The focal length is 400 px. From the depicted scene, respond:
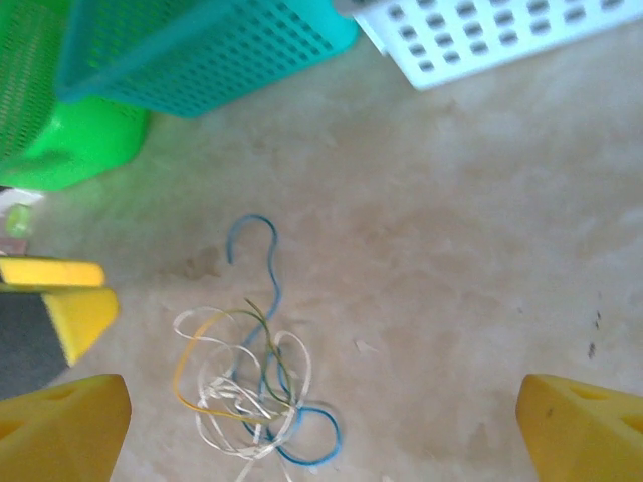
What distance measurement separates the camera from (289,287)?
0.274m

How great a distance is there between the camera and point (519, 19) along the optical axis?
0.194 metres

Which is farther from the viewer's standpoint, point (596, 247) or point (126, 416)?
point (596, 247)

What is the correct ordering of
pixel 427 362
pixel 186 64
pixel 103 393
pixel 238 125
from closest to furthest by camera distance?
pixel 103 393 → pixel 427 362 → pixel 186 64 → pixel 238 125

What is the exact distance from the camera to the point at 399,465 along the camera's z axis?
207mm

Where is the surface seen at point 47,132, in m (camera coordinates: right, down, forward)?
(-0.233, -0.096, 0.332)

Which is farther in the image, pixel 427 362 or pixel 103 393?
pixel 427 362

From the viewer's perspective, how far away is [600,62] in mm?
202

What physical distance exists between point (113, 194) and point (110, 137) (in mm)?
73

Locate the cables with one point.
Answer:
(251, 386)

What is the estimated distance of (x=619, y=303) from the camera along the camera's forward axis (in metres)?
0.174

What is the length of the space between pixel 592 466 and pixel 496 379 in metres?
0.130

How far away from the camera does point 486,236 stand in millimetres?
212

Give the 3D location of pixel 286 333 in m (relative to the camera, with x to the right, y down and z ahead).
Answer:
(-0.023, 0.059, 0.266)

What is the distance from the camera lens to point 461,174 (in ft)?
0.747

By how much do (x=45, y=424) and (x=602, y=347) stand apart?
203 millimetres

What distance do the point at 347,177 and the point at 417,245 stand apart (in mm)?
72

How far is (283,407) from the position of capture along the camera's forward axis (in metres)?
0.253
